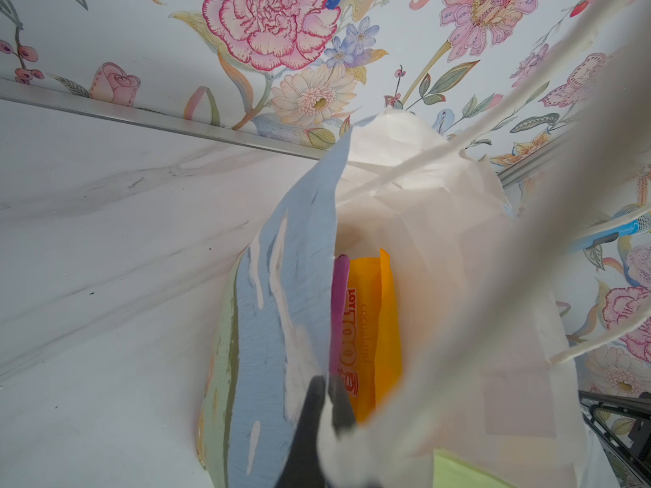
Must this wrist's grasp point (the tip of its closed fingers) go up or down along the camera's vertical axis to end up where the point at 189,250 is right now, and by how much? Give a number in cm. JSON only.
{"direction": "up", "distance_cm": 4.2}

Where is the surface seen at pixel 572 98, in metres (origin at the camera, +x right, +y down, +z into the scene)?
(0.542, -0.299, 0.588)

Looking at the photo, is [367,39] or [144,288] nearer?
[144,288]

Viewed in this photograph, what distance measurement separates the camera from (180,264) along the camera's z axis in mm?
314

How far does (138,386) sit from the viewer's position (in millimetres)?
257

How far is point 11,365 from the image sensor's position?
22.4 cm

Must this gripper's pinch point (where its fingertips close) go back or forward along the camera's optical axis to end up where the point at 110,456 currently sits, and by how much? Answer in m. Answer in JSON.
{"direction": "forward", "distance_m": 0.137}

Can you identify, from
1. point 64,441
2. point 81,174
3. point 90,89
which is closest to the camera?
point 64,441

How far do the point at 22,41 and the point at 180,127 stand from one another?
0.530 feet

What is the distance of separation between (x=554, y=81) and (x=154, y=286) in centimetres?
76.6

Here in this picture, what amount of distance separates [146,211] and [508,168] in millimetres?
907

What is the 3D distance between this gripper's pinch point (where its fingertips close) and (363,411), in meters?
0.102

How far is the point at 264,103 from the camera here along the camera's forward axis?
0.424 metres

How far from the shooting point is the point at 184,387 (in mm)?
275

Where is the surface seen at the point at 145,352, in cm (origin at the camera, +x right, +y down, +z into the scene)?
(-17.5, 9.8, 26.9)

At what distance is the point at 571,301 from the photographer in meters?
0.708

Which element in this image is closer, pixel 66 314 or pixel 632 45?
pixel 66 314

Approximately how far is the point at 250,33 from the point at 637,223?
82.9cm

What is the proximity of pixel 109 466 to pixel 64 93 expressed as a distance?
39.0cm

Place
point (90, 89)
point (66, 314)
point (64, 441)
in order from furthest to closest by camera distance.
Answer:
1. point (90, 89)
2. point (66, 314)
3. point (64, 441)

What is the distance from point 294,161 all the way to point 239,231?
0.163 m

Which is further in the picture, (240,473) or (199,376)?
(199,376)

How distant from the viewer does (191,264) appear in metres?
0.320

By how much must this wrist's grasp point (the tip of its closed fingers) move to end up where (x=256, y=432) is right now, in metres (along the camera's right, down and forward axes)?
(-0.030, 0.030, 0.028)

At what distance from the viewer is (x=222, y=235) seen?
0.352 metres

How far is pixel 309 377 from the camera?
0.321 feet

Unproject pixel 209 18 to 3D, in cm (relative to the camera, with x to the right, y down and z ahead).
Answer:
(-13.5, -24.5, 31.1)
